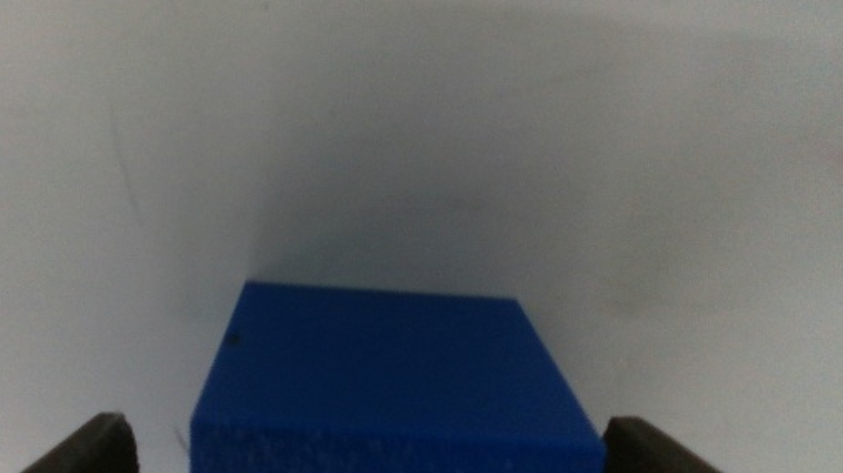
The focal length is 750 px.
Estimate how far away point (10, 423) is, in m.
0.16
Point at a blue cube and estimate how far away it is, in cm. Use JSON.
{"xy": [394, 410], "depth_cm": 10.2}
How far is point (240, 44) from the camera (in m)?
0.13
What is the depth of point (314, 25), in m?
0.13
